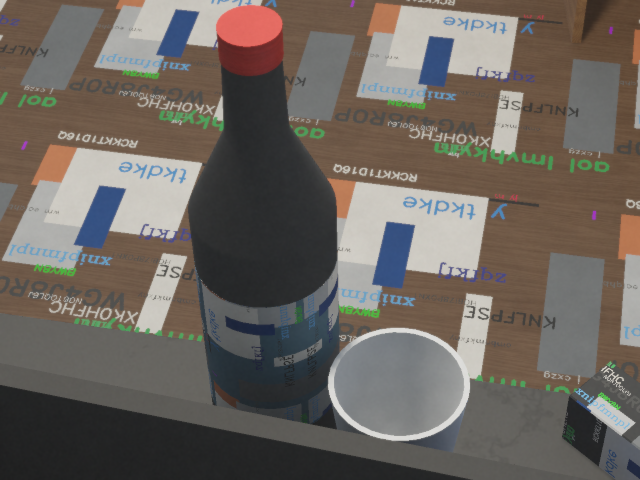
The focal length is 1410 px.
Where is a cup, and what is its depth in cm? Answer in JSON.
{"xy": [400, 388], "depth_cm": 80.0}
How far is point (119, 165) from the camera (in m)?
1.97
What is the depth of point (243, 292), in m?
0.71
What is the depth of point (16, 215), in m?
1.90
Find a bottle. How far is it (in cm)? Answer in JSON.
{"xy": [264, 240], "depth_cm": 69.1}
